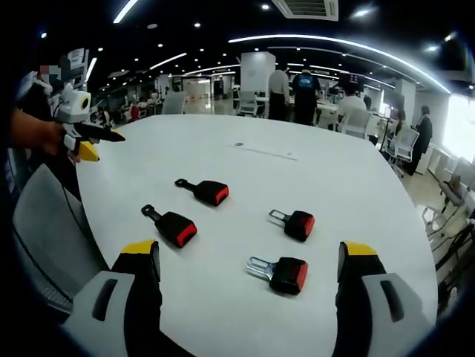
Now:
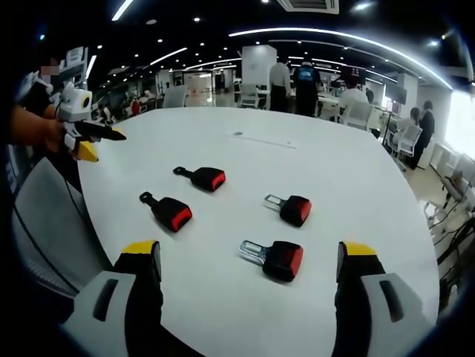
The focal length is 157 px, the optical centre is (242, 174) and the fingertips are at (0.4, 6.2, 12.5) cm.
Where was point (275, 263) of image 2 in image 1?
[281, 278]
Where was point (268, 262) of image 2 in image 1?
[274, 278]
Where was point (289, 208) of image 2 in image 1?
[294, 224]
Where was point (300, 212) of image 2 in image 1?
[304, 227]
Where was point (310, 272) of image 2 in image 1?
[315, 285]
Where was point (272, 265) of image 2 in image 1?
[279, 281]
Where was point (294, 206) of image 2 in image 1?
[298, 222]
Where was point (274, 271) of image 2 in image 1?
[281, 286]
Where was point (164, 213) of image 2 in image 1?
[168, 228]
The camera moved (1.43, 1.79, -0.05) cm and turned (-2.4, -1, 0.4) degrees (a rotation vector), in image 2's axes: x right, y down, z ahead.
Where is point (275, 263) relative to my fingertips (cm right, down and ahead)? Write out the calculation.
Same point in image 1: (281, 278)
Lens distortion: too large to triangulate
Depth ≈ 17.9 cm
Right of the camera ≈ 4.3 cm
Down from the camera ≈ 11.6 cm
From the fingertips = (right, down, depth) − fingertips = (4.3, 11.6, 17.9) − (0.4, 6.2, 12.5) = (3.9, 5.4, 5.4) cm
If I closed now, would that point be between the fingertips? no
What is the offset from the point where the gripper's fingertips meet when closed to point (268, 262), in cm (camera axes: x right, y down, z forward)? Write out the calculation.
Same point in image 1: (274, 278)
Lens distortion: too large to triangulate
Depth ≈ 18.4 cm
Right of the camera ≈ 3.4 cm
Down from the camera ≈ 11.7 cm
From the fingertips = (right, down, depth) − fingertips = (3.4, 11.7, 18.4) − (0.4, 6.2, 12.5) = (3.0, 5.5, 5.9) cm
If I closed now, would that point be between the fingertips? no
